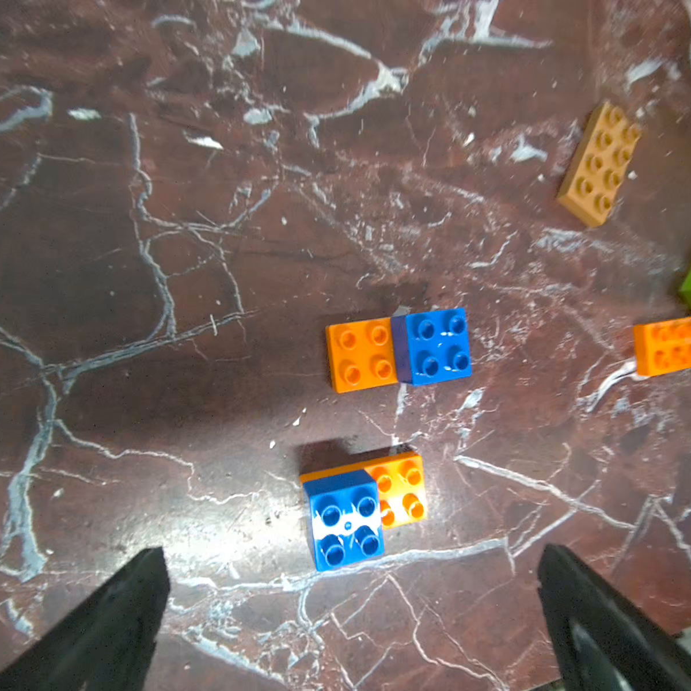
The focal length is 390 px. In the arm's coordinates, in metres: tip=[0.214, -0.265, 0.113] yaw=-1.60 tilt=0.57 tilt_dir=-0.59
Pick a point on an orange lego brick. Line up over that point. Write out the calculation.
Orange lego brick: at (403, 489)
Going straight down, the gripper lands at: (284, 454)
Offset right in the picture ≈ 0.059 m
Offset up in the picture ≈ -0.018 m
Picture right, in the arm's axes = (cos(yaw), sin(yaw)) = (cos(-1.60), sin(-1.60)) = (-0.029, -1.000)
Picture up, in the arm's axes = (-sin(yaw), cos(yaw)) = (1.000, -0.029)
Move = offset right × picture right + offset up × picture up = 0.059 × (-0.029, -1.000) + (-0.018) × (1.000, -0.029) = (-0.020, -0.058) m
Target = tip + move = (0.214, -0.265) + (-0.020, -0.058) = (0.194, -0.323) m
Distance to move = √((-0.020)² + (-0.058)²) = 0.061 m
Lined up already (within 0.02 m)? 0.061 ≥ 0.02, so no
